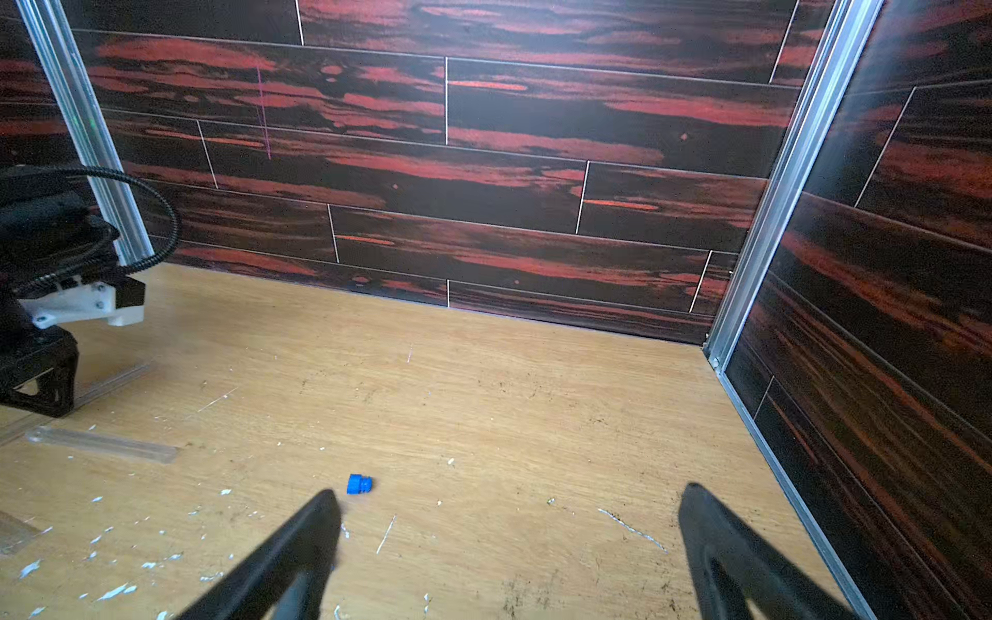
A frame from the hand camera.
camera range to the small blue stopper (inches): 13
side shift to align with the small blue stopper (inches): left: 5
